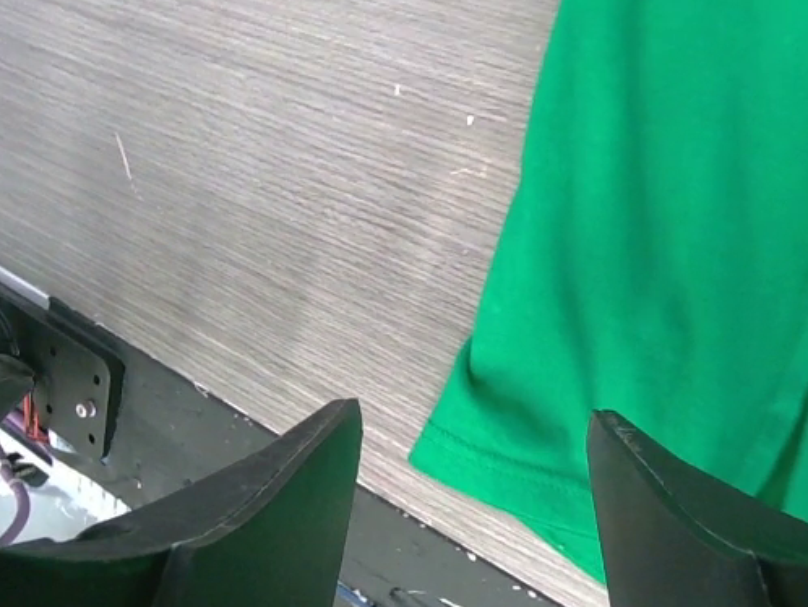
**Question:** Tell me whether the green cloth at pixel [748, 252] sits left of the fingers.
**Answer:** no

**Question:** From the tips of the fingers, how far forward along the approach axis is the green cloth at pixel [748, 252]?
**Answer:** 68 millimetres in the pointing direction.

